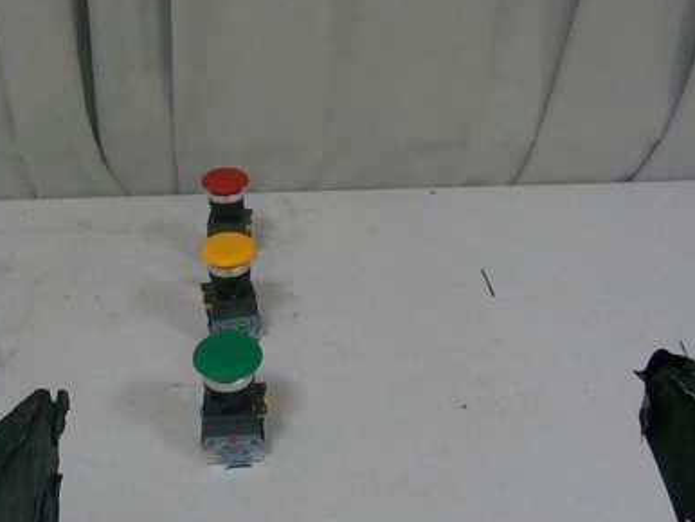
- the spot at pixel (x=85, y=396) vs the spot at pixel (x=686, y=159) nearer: spot at pixel (x=85, y=396)
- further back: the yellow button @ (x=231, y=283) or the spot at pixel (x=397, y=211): spot at pixel (x=397, y=211)
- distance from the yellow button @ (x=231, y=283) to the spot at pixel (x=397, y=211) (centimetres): 23.8
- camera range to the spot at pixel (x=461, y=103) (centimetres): 65.3
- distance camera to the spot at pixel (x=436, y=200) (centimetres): 69.2
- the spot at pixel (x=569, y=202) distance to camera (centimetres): 69.9
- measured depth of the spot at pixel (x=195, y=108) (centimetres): 62.6
